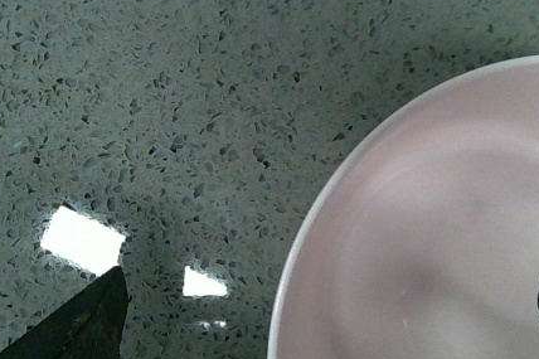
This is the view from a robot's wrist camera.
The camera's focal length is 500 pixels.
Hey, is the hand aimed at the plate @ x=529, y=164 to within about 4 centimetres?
no
